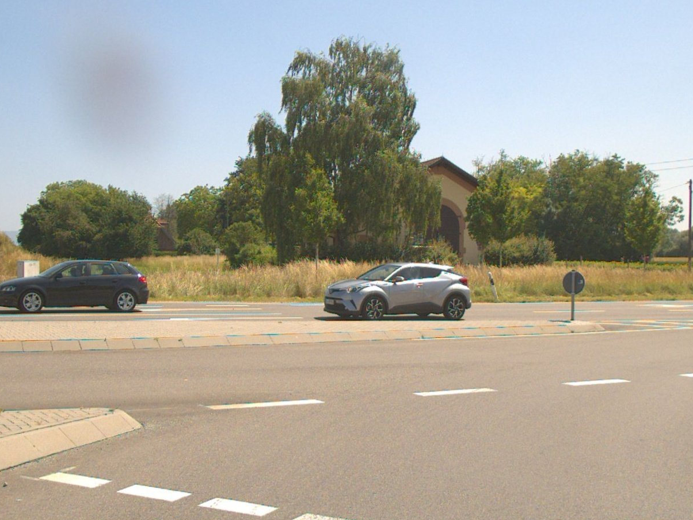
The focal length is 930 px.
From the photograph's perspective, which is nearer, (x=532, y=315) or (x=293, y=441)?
(x=293, y=441)

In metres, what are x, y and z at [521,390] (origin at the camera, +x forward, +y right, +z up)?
(12.96, 2.40, -1.71)

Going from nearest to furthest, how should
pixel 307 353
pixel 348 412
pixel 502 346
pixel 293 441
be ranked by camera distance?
1. pixel 293 441
2. pixel 348 412
3. pixel 307 353
4. pixel 502 346

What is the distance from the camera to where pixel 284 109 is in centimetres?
6446

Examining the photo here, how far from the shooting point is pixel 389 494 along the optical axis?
667 cm

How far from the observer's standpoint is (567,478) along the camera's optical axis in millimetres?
7446

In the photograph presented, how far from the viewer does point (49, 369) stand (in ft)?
43.6

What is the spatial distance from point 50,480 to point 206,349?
1056 centimetres

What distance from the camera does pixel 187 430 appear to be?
883cm

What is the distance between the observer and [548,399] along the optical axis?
40.2ft

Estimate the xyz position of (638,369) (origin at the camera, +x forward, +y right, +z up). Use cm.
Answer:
(1623, 497, -179)

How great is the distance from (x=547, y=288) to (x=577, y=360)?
24449 millimetres

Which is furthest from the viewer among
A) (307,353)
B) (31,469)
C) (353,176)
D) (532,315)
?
(353,176)

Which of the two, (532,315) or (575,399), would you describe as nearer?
(575,399)

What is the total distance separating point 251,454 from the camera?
7748 millimetres

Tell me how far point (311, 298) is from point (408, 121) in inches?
1272

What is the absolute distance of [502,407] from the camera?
11.2 metres

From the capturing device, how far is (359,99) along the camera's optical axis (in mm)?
60926

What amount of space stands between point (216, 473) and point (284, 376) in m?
6.48

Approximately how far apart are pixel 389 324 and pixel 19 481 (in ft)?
51.5

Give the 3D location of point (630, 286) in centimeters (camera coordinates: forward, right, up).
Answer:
(4355, 1298, -117)

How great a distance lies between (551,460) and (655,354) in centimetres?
1166

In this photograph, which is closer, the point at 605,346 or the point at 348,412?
the point at 348,412
